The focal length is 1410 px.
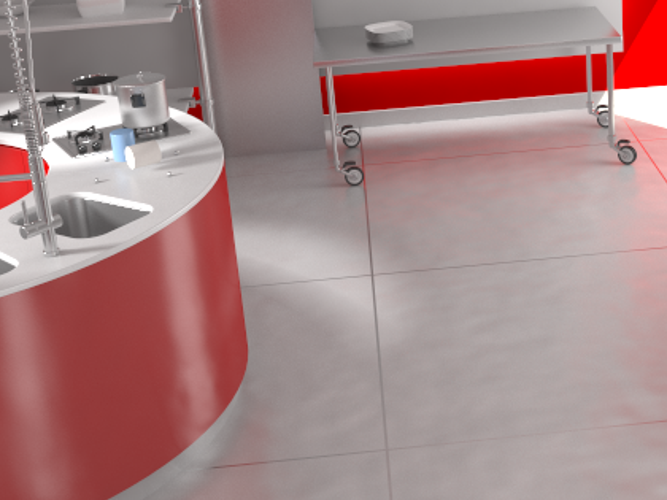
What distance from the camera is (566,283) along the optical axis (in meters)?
5.89

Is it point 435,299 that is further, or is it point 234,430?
point 435,299

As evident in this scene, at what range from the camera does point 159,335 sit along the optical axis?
455 cm

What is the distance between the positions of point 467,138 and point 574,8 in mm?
930

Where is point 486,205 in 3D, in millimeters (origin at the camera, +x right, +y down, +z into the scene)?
(747, -216, 6823)

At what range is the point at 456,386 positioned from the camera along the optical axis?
5.14 m

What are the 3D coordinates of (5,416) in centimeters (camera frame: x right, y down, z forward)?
(-94, 48, 421)

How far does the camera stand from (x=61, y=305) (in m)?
4.22

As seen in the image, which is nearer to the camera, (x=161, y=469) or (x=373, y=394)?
(x=161, y=469)

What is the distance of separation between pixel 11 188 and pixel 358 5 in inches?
107

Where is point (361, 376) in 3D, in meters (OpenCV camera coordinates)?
(0.11, 0.47, 5.29)

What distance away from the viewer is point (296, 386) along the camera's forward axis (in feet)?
17.3

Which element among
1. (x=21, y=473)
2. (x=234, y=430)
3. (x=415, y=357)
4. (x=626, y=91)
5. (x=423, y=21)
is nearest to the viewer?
(x=21, y=473)

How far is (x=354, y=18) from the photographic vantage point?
302 inches

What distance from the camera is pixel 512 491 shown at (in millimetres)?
4459

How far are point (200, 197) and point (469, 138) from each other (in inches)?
132

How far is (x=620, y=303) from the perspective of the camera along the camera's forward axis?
5.64m

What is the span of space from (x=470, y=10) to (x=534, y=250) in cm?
193

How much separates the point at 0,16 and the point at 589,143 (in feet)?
10.3

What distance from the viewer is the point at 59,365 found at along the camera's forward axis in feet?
14.0

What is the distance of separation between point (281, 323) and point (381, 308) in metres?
0.41

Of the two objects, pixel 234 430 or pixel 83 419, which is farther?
pixel 234 430

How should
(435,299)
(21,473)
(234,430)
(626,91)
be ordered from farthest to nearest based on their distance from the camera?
(626,91) > (435,299) > (234,430) > (21,473)
